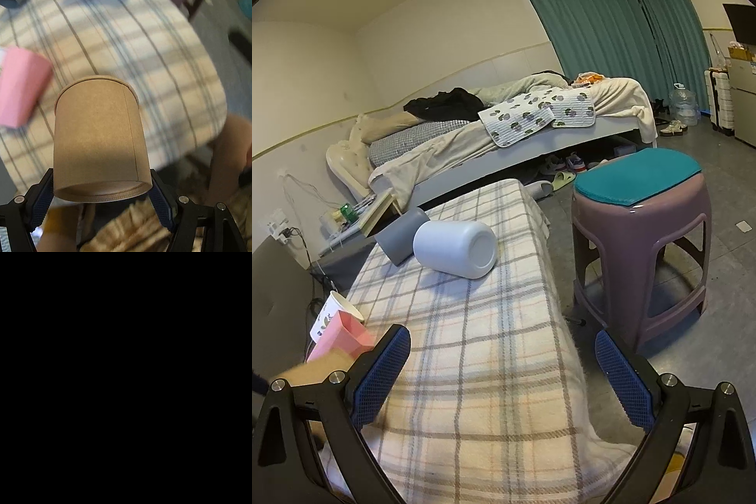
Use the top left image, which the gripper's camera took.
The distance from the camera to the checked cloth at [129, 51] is 18 cm.
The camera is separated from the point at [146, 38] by 18 cm.
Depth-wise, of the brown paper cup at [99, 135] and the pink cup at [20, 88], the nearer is the brown paper cup.
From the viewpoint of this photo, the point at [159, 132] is 19 cm away.
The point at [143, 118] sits 19 cm from the camera.
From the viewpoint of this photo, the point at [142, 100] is 18 cm away.
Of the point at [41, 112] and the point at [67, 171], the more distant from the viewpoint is the point at [41, 112].
